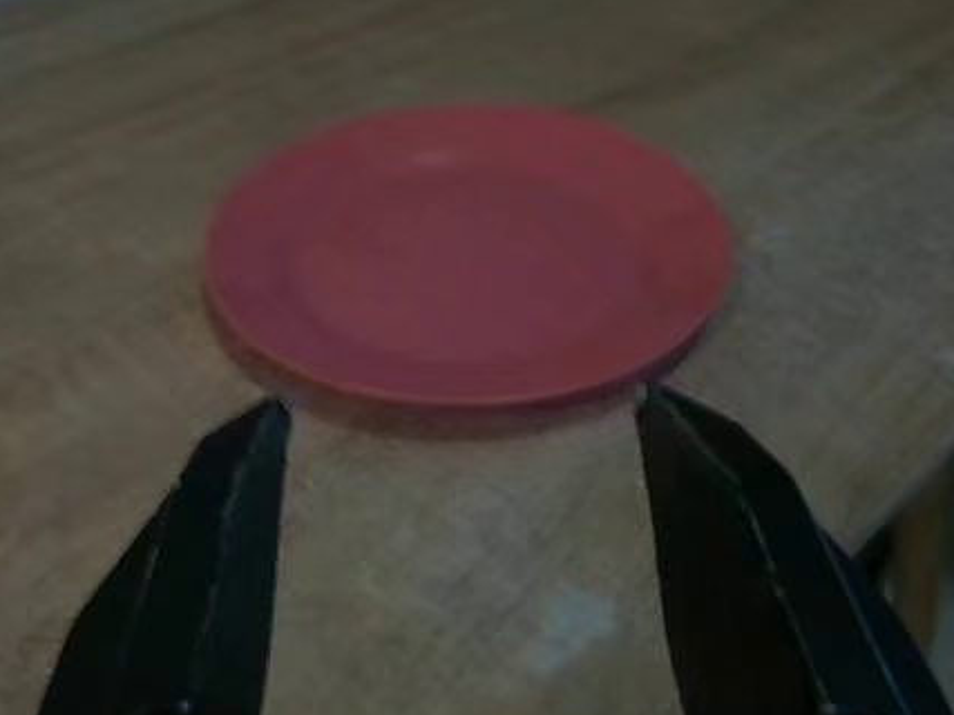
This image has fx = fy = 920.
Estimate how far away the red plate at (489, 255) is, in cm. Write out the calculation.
Real size ≈ 18.8 cm
Edges: (208, 255), (729, 255)
Apparent size = 729 − 208 = 521 px
Depth = focal length × real size ÷ apparent size = 920 × 18.8 ÷ 521 = 33.2 cm
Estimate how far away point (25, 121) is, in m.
0.502
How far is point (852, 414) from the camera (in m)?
0.270
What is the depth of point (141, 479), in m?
0.275
